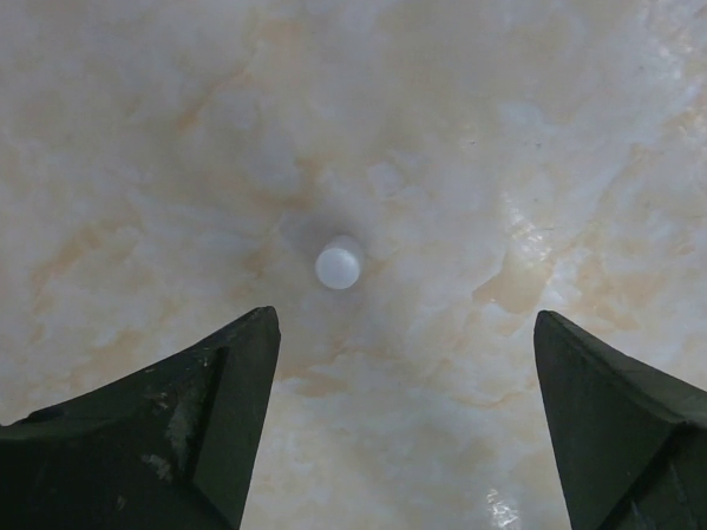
How do the small white cap at 338,262 and the spot at pixel 272,473 compare, which is closer to the camera? Format: JSON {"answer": "small white cap at 338,262"}
How do the spot at pixel 331,472 and the spot at pixel 599,33 compare, which is closer to the camera? Format: JSON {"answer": "spot at pixel 599,33"}
How do the spot at pixel 562,276 and the spot at pixel 235,359 compare, which is closer to the camera? Format: JSON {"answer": "spot at pixel 235,359"}
How do the spot at pixel 159,490 and the spot at pixel 419,250 compare, which is closer to the camera? Format: JSON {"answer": "spot at pixel 159,490"}
How far do you reckon the spot at pixel 235,359 is from the small white cap at 338,262 (centimetres)? Format: JSON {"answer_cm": 12.1}
Estimate how far the spot at pixel 272,473 lies from the spot at pixel 599,33 in the physical scene. (in centimetres) Format: JSON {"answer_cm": 27.5}
How distant is the spot at pixel 331,472 from the spot at pixel 562,276 (centimetres)? Format: JSON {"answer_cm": 16.5}
